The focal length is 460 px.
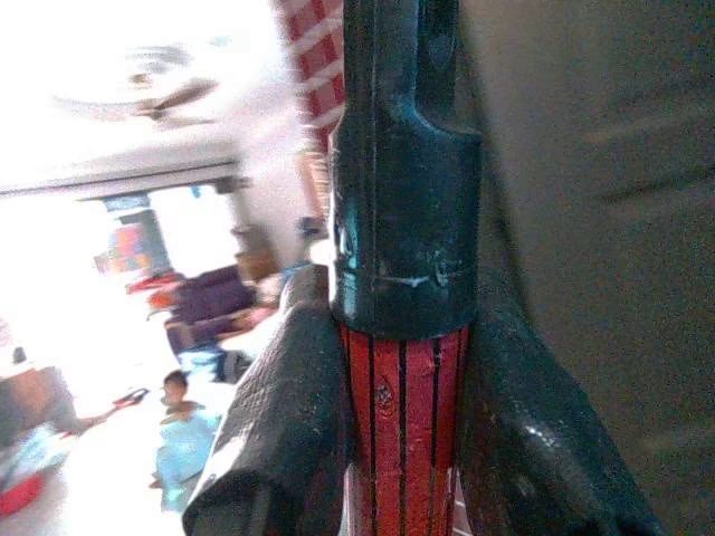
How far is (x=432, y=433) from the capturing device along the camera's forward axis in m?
0.072

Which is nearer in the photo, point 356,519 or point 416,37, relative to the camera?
point 416,37

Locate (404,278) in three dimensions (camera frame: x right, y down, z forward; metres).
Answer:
(0.006, 0.002, 0.062)

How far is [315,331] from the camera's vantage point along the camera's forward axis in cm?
6.8

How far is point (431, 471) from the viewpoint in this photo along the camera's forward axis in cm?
7.5

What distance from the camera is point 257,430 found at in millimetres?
56

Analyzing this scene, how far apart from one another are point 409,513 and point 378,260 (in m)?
0.048

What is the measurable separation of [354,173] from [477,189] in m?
0.018

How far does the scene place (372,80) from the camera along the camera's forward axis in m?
0.059

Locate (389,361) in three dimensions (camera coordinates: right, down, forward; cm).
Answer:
(0.4, 1.4, 6.6)

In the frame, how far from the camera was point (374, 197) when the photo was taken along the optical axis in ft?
0.197

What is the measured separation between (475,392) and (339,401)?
0.019m

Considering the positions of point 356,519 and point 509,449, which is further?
point 356,519

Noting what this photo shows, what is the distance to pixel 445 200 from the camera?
0.060 m

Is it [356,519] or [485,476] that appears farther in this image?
[356,519]

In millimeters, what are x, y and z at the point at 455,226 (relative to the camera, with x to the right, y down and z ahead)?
(13, -5, 62)

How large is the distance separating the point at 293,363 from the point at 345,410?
0.012m

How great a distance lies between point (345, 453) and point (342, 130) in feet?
0.156

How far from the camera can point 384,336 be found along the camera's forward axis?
0.213 feet

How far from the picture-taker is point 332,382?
6.2cm

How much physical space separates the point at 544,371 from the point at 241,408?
40 millimetres
